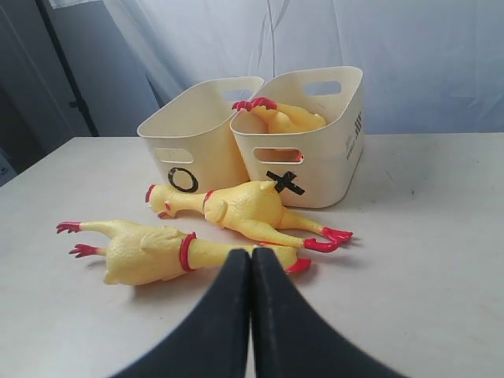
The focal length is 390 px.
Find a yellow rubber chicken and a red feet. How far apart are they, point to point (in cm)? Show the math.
Yellow rubber chicken: pixel (249, 208), depth ≈ 54.6 cm
Red feet: pixel (65, 226), depth ≈ 57.1 cm
Gap across the image ≈ 26.9 cm
Depth gap = 57.1 - 54.6 = 2.5 cm
Straight-line distance = √(gap across the image² + depth gap²) = √(26.9² + 2.5²) = 27.0 cm
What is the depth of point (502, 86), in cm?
73.7
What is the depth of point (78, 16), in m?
1.214
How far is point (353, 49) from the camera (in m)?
0.819
